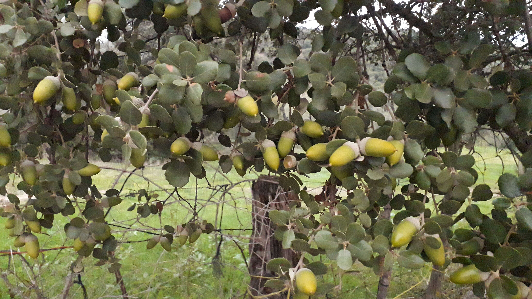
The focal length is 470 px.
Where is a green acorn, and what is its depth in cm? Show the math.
Pixel: (376, 147)
Opposite edges: (358, 145), (396, 150)
Size in the image = √((396 − 358)² + (150 − 145)²) = 38 px
Physical size ≈ 2.8 cm
Depth = focal length × physical size ÷ size in the image = 470 × 2.8 ÷ 38 = 34.6 cm
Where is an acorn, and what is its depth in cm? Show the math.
Pixel: (468, 275)
Opposite edges: (449, 276), (489, 274)
Size in the image = √((489 − 449)² + (276 − 274)²) = 40 px
Physical size ≈ 3.3 cm
Depth = focal length × physical size ÷ size in the image = 470 × 3.3 ÷ 40 = 38.8 cm
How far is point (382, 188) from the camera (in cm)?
38.4
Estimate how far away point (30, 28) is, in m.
0.406
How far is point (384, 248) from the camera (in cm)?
36.6
